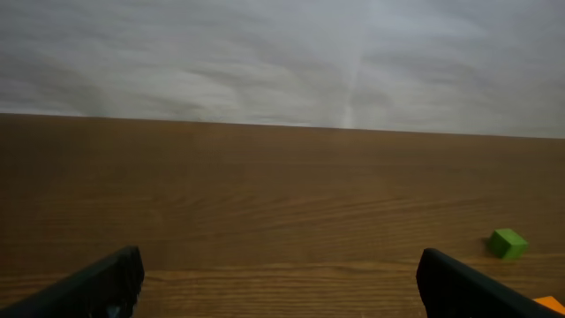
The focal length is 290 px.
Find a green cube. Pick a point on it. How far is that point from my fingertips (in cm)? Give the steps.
Where the fingertips would meet: pixel (276, 265), depth: about 9.6 cm
Green cube: pixel (509, 243), depth: about 34.7 cm
Forward = object depth - fingertip depth = 34.7 - 9.6 = 25.1 cm
Right of the fingertips: about 28.6 cm
Down from the fingertips: about 6.7 cm
Straight-line distance = sqrt(forward^2 + right^2 + down^2) = sqrt(25.1^2 + 28.6^2 + 6.7^2) = 38.6 cm
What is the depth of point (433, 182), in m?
0.506
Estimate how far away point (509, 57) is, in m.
0.639
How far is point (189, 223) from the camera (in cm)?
35.7
